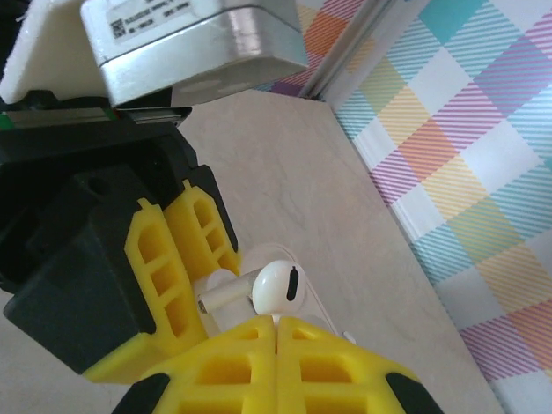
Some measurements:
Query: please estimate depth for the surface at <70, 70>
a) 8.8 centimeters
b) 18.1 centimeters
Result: a
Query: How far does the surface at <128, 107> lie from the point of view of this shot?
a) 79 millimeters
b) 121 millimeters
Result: a
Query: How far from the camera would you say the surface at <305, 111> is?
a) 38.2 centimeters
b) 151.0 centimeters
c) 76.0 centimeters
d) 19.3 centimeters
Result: c
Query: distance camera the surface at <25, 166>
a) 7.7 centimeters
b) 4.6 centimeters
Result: a
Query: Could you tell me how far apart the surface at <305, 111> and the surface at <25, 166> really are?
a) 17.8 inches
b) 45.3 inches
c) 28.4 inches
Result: c
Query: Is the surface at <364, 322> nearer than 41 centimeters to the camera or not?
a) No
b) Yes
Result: a
